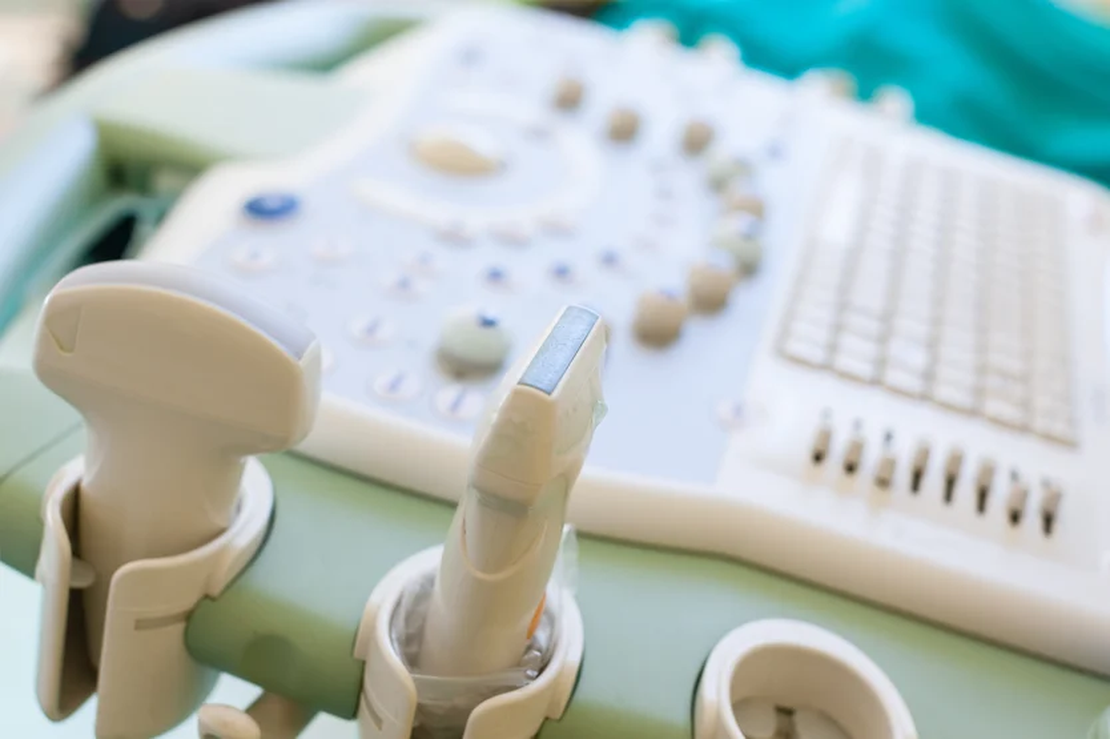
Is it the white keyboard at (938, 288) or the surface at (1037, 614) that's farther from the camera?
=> That would be the white keyboard at (938, 288).
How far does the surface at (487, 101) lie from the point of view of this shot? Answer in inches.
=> I'd say 43.3 in.
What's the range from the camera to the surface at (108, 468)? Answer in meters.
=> 0.698 m.
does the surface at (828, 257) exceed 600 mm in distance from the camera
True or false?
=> True.
